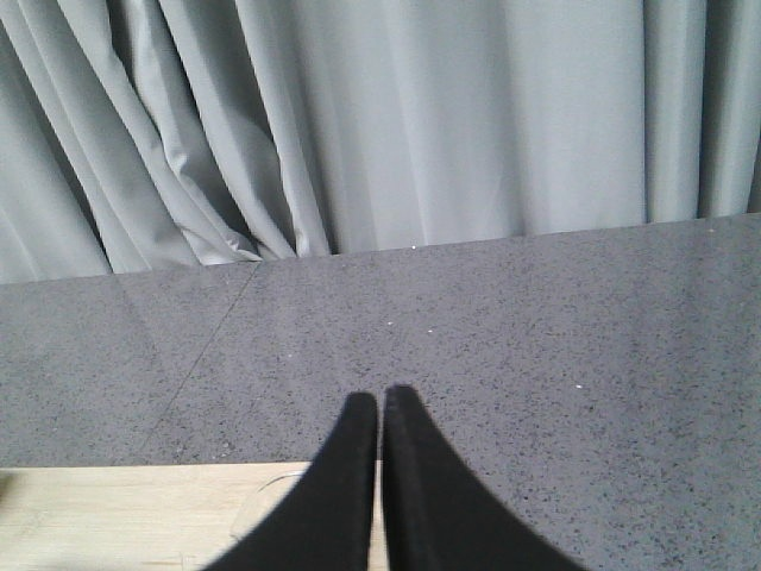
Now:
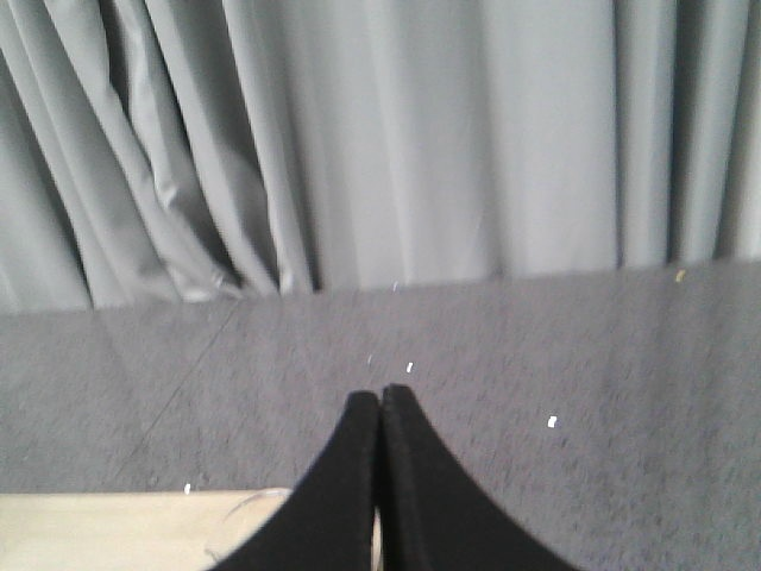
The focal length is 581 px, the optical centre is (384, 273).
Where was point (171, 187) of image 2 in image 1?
[182, 154]
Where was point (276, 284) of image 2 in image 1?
[293, 247]
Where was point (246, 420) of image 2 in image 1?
[269, 388]
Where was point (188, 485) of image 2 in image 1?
[214, 456]
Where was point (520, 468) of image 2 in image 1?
[547, 435]
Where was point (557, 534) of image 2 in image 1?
[586, 503]
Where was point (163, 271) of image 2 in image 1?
[180, 236]
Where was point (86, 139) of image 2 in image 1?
[93, 104]
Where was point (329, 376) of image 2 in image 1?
[350, 342]
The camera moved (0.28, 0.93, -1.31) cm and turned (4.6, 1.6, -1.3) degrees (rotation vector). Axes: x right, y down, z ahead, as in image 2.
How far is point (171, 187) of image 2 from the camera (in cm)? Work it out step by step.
Match in image 1: (182, 154)
Lens distortion: small
With the camera's turn undone = (182, 154) rotated by (-4.6, -1.6, 1.3) degrees = (169, 196)
Parallax in y = 196 - 187 = 9 px, too small to triangulate
Estimated depth: about 63.0 cm
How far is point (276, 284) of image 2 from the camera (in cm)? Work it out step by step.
Match in image 1: (293, 247)
Lens distortion: small
With the camera's turn undone = (293, 247) rotated by (-4.6, -1.6, 1.3) degrees = (276, 291)
Parallax in y = 291 - 284 = 7 px, too small to triangulate
Estimated depth: about 70.4 cm
